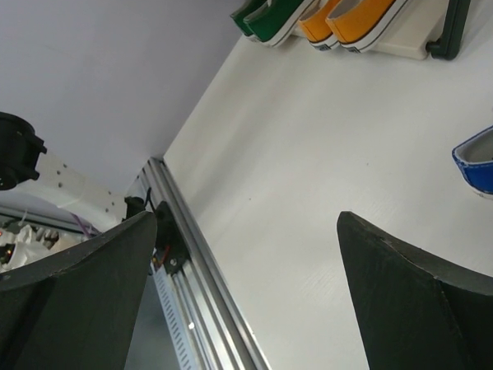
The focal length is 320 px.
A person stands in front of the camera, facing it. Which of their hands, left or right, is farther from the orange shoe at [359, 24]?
right

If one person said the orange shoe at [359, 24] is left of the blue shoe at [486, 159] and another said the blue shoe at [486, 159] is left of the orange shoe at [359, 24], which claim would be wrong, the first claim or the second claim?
the second claim

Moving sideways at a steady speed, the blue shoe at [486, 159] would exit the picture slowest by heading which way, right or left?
left

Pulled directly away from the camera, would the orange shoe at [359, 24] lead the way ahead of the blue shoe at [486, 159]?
yes

